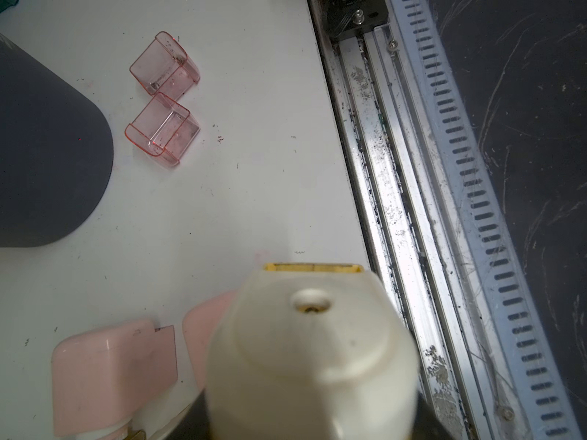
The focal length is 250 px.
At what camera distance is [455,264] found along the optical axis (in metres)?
0.226

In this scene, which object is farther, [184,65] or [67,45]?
[67,45]

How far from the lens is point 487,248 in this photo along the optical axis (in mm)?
223

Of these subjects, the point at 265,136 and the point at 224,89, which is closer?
the point at 265,136

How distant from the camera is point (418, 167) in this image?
24.8 centimetres

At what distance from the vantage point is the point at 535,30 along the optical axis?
0.809 feet

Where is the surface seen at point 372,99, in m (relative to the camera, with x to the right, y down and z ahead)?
(0.090, -0.126, 0.270)

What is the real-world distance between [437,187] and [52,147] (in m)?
0.376

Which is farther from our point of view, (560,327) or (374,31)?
(374,31)

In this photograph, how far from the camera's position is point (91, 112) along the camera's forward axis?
0.992ft

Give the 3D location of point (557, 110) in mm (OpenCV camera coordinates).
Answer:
(268, -105, 230)

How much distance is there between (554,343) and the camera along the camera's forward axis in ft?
0.655

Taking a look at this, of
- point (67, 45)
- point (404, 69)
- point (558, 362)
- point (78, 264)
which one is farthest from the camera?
point (67, 45)

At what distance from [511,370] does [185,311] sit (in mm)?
314

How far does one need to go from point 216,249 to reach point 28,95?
0.665 feet

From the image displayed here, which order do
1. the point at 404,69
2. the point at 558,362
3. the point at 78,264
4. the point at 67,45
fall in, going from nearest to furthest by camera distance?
1. the point at 558,362
2. the point at 404,69
3. the point at 78,264
4. the point at 67,45

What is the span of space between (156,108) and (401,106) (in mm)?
294

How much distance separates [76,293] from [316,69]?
1.203 feet

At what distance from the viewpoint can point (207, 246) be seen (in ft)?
0.908

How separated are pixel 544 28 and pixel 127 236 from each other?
51.0 centimetres

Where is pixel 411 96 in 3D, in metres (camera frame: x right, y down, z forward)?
(0.130, -0.127, 0.262)

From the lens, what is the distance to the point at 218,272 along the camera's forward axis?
0.269 metres

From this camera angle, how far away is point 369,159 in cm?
26.0
